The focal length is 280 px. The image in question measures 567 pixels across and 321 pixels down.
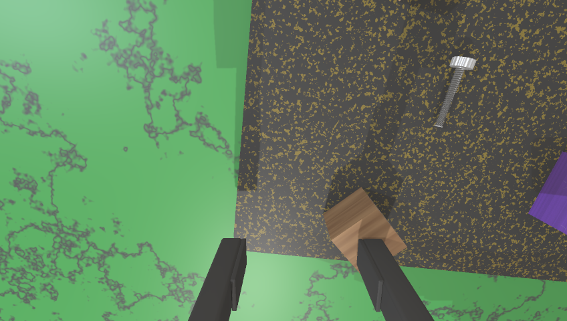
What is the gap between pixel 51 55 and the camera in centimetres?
16.0

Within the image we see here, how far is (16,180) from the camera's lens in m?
0.182

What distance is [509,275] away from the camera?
207 millimetres

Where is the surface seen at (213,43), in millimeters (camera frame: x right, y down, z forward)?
(-40, -67, 160)

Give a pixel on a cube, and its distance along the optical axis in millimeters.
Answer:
[360,225], 157 millimeters

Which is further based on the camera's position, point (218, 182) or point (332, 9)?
point (218, 182)

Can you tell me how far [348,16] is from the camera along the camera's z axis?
0.155 meters

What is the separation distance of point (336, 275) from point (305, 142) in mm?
105

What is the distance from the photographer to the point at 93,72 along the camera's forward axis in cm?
16.3

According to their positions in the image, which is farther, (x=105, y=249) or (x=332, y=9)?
(x=105, y=249)

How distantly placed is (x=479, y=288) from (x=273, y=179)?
0.591 ft

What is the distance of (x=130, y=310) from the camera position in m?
0.213

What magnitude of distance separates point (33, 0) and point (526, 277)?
0.368 m

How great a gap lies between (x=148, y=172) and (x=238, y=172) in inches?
2.32

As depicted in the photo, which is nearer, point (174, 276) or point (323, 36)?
point (323, 36)

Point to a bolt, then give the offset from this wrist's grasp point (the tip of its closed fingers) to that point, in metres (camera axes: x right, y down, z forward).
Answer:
(459, 71), offset (0.089, -0.102, -0.001)

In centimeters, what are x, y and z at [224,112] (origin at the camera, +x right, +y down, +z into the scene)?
(-3.6, -3.0, 17.1)

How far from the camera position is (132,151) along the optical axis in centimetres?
17.7

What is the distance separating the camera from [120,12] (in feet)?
0.507
